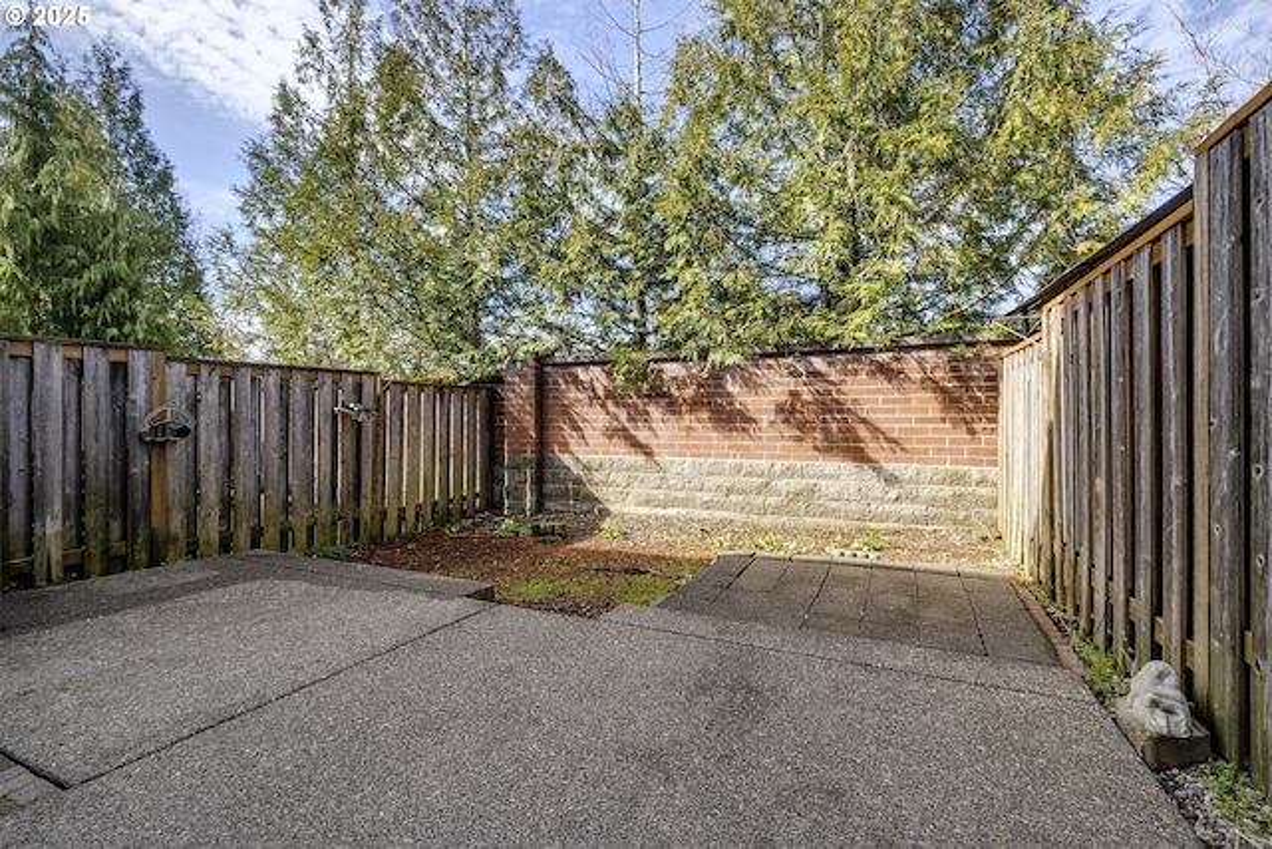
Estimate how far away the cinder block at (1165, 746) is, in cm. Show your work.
Endpoints: (1119, 728), (1211, 752)
Real span: about 29.5 cm
Span in the image = sqrt((1211 - 1119)^2 + (752 - 728)^2) = 95 px
Focal length: about 560 px
Depth = focal length * real span / span in the image = 560 * 29.5 / 95 = 173.9 cm
